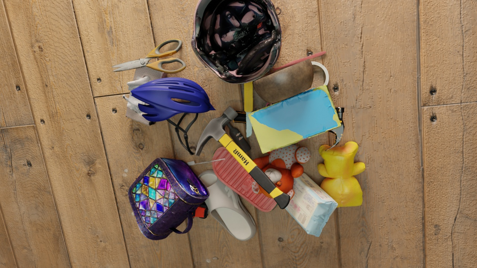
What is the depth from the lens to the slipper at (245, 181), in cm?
104.8
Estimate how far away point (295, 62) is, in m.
0.96
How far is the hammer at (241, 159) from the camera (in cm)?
94.0
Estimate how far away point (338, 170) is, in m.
0.93
